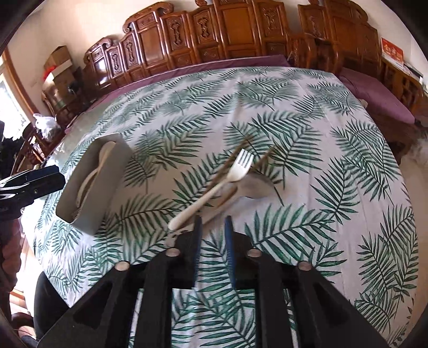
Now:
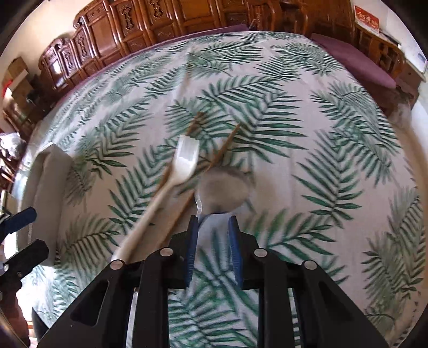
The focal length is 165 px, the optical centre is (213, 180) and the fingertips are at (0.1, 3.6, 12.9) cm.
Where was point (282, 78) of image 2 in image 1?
[311, 115]
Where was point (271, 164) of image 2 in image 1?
[297, 176]
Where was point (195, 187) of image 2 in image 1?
[238, 184]
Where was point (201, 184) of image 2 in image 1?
[241, 183]
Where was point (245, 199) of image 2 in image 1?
[278, 195]
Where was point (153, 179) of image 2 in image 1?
[213, 176]
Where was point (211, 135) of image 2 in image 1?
[258, 152]
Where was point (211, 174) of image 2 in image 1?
[249, 178]
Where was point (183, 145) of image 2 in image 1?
[240, 156]
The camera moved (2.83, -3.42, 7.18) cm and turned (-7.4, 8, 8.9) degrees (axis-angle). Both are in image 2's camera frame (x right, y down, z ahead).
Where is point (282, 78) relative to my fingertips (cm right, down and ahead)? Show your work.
Same point in image 1: (311, 115)
Lens distortion: too large to triangulate
Depth by eye ≈ 20.8 cm
Right of the camera ≈ 10.9 cm
Down from the camera ≈ -16.3 cm
From the fingertips = (right, down, depth) - fingertips = (10.9, -16.3, 20.8) - (0.1, 3.6, 12.9) = (10.8, -19.9, 7.9) cm
Between the fingers? no
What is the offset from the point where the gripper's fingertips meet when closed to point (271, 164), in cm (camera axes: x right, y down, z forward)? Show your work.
Same point in image 1: (297, 176)
Lens distortion: too large to triangulate
Depth by eye ≈ 15.0 cm
Right of the camera ≈ 5.6 cm
Down from the camera ≈ -1.6 cm
From the fingertips = (right, down, depth) - fingertips = (5.6, -1.6, 15.0) - (0.1, 3.6, 12.9) = (5.5, -5.2, 2.1) cm
Between the fingers? no
